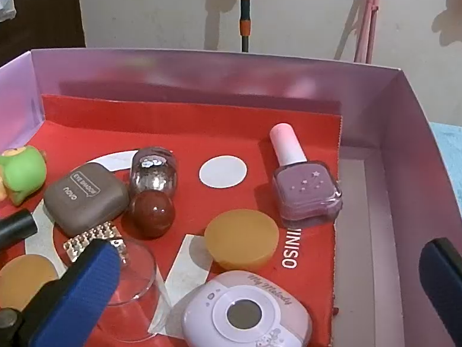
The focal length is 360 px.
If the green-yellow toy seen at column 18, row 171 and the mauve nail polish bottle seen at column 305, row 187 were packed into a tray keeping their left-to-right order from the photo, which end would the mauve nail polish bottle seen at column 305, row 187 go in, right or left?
Right.
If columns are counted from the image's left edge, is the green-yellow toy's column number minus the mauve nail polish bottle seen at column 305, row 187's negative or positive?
Negative.
